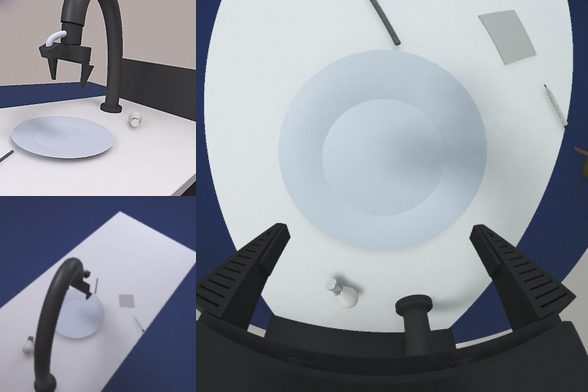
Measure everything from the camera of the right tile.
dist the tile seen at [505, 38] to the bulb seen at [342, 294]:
493 mm
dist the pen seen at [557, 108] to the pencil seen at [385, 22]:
282 mm
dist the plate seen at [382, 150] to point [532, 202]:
292 mm
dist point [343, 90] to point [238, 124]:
163 mm
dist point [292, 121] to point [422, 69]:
158 mm
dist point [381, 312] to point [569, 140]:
2071 mm
